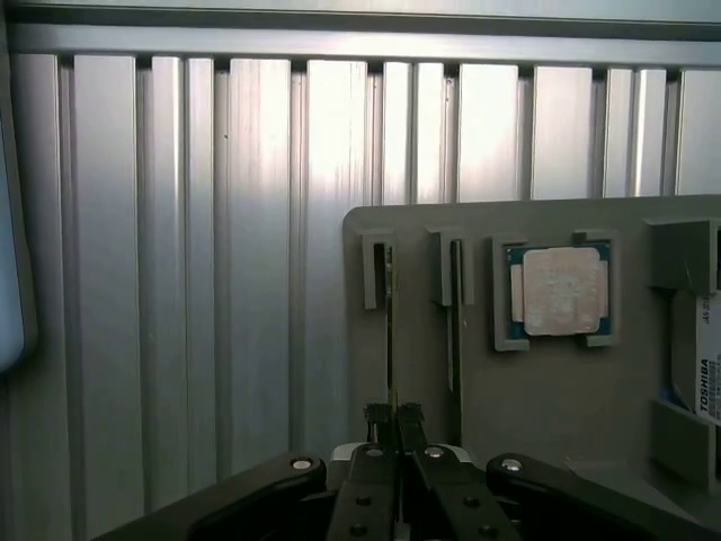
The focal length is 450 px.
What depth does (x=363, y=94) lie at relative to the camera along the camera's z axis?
0.760 ft

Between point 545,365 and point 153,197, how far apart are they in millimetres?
224

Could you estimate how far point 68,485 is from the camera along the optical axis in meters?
0.238

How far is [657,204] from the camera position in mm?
233

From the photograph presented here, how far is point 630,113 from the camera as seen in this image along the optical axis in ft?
0.775

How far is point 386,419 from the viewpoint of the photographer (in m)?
0.131

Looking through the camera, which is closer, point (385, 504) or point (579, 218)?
point (385, 504)

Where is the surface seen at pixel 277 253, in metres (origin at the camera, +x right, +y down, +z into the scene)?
(-0.043, -0.012, 0.234)

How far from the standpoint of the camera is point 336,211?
0.766 ft

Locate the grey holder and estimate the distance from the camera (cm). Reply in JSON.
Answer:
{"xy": [428, 225], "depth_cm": 22.9}

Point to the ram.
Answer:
(390, 327)

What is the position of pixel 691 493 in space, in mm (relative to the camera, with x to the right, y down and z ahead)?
(182, 119, 241)

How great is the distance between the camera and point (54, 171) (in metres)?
0.228

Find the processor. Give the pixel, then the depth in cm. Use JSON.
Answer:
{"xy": [560, 291], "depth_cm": 21.8}

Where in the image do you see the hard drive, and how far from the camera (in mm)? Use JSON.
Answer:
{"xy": [708, 378], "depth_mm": 205}

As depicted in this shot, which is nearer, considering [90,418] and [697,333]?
[697,333]

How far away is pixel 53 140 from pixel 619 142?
299mm

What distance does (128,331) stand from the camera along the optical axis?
0.766 feet

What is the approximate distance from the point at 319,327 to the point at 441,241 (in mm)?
78

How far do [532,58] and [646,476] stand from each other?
0.766 ft

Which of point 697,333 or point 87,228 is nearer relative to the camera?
point 697,333
